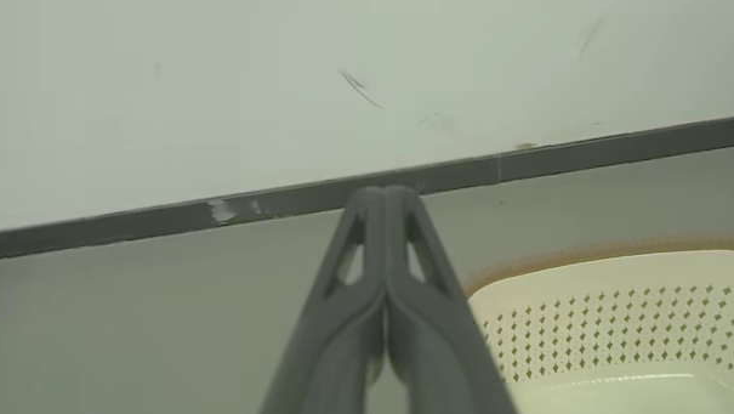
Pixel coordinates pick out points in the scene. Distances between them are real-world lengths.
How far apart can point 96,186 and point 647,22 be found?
653mm

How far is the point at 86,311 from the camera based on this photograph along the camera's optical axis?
0.654 m

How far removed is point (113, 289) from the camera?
667mm

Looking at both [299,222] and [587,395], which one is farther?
[299,222]

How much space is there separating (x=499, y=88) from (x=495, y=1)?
0.361ft

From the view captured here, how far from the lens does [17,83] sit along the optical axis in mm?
618

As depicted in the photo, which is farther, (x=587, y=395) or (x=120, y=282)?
(x=120, y=282)

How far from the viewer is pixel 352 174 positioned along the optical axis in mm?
734

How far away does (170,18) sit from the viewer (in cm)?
56.8

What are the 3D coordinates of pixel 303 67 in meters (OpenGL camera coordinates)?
(-0.066, 0.146, -0.618)

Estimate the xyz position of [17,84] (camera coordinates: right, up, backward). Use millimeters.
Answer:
(-363, 127, -618)

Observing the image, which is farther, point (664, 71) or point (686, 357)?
point (664, 71)

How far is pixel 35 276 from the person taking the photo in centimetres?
69.4

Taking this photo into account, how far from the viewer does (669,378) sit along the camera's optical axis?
51.7cm

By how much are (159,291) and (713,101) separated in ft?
2.185

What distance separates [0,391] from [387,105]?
0.471 metres

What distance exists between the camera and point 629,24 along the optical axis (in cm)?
59.3

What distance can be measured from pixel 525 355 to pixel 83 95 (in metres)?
0.509

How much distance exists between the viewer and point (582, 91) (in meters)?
0.657

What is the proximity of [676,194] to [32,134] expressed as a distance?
72.5 cm

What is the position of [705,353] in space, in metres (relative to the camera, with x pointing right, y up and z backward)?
(0.283, -0.123, -0.503)
